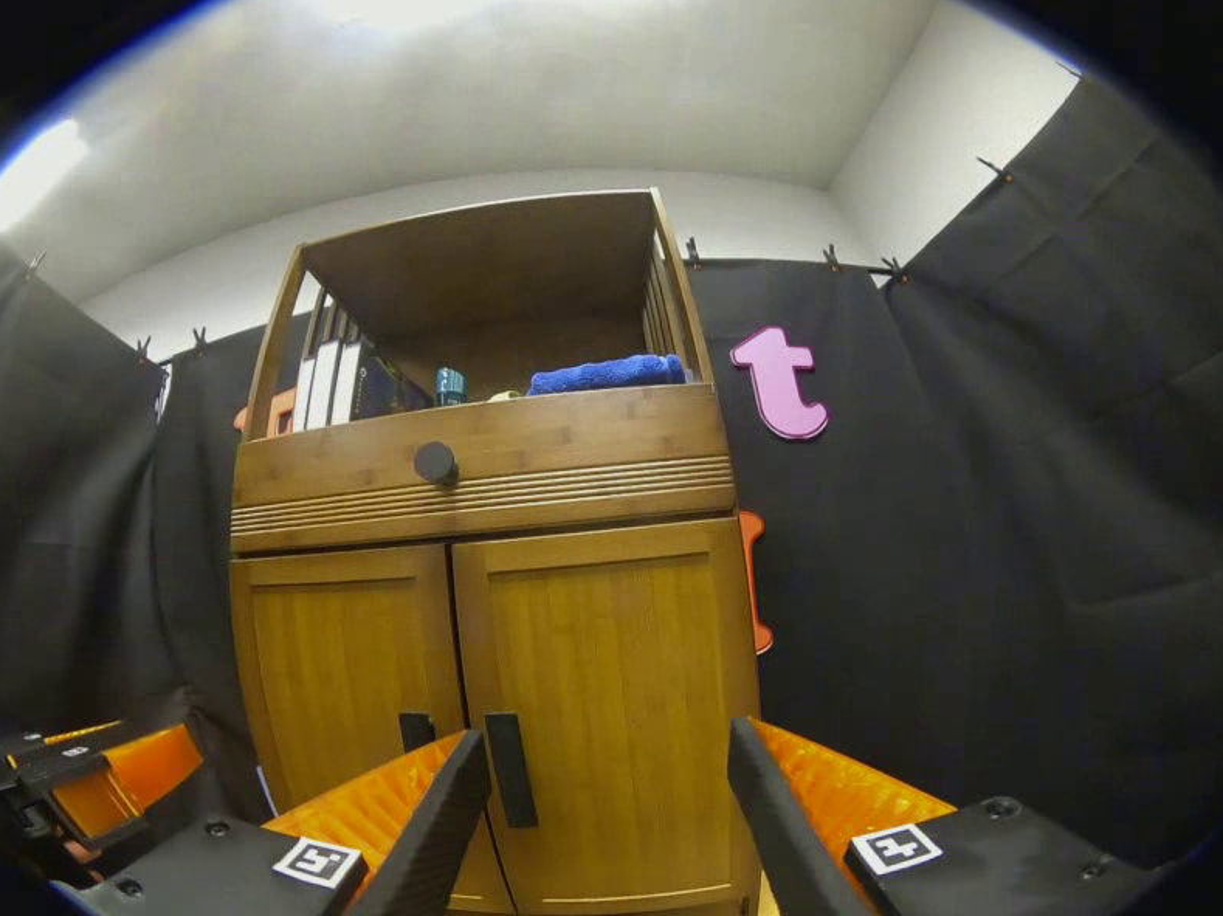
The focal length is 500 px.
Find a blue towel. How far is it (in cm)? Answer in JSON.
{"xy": [644, 369], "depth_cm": 54.7}
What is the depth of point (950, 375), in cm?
96.7
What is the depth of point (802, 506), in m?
0.969
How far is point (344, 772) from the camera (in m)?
0.419
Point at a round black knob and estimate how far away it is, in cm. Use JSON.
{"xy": [437, 465], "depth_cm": 45.0}
